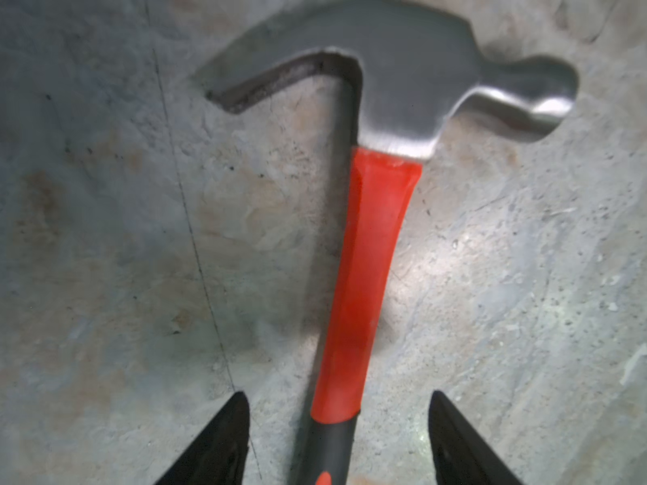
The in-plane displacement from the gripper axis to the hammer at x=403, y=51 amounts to 1.9 centimeters to the right and 10.0 centimeters up.
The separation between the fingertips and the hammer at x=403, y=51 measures 10.7 centimeters.
